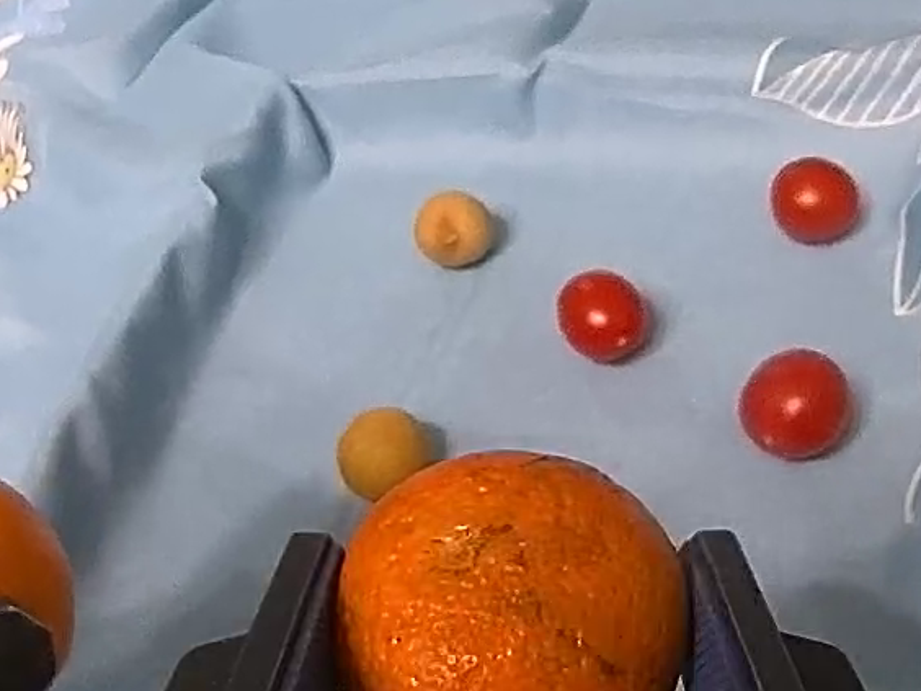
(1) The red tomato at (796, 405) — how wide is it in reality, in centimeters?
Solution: 3.0
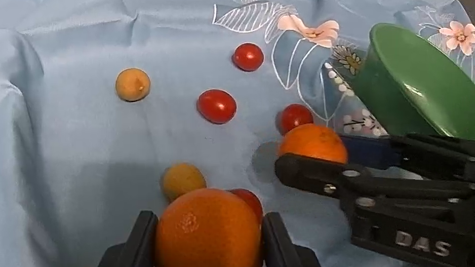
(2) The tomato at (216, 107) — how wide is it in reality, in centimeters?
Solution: 3.0
